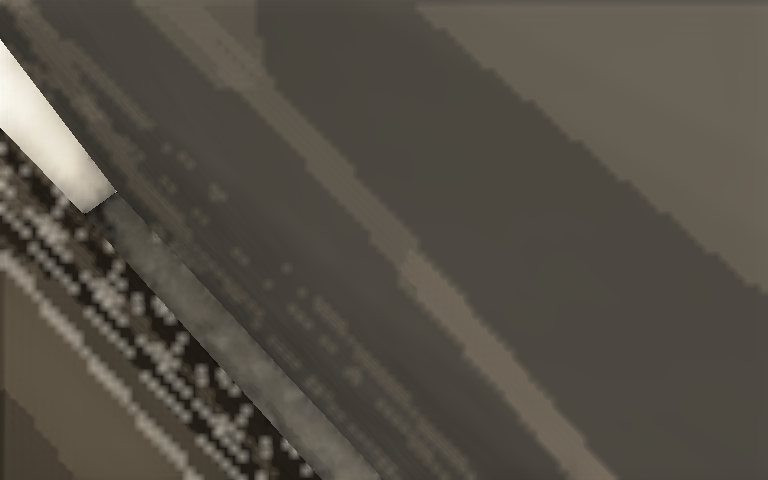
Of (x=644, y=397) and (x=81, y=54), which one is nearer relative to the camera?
(x=644, y=397)

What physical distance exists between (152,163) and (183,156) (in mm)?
151

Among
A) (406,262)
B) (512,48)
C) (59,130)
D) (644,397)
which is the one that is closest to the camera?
(512,48)

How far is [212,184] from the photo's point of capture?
1.145 feet

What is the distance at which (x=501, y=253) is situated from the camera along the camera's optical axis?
13.5 cm

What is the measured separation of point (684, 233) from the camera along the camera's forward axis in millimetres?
87

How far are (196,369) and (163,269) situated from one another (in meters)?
0.84

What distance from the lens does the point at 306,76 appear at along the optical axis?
149 millimetres

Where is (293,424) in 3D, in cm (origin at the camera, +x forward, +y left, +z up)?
(108.9, 17.0, -34.6)

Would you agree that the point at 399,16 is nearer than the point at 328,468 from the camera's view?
Yes

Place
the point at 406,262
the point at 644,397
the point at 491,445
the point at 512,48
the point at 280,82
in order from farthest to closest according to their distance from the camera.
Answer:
the point at 491,445, the point at 406,262, the point at 280,82, the point at 644,397, the point at 512,48

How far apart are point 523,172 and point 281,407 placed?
3.502ft

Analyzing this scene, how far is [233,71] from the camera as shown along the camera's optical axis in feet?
0.61

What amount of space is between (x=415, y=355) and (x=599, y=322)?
0.478ft

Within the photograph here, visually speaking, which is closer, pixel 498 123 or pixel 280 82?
pixel 498 123

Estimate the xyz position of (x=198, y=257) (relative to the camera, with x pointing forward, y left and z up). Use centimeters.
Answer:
(79.8, 25.5, -2.4)

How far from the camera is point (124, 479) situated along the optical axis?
78 millimetres

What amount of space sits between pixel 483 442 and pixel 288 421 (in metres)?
0.88

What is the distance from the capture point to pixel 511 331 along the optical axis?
0.16 meters

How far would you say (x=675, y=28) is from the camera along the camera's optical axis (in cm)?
6.7

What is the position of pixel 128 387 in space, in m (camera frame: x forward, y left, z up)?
(0.131, 0.058, -0.033)

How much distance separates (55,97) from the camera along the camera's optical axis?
2.542 feet

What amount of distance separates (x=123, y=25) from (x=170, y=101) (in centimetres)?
4.1
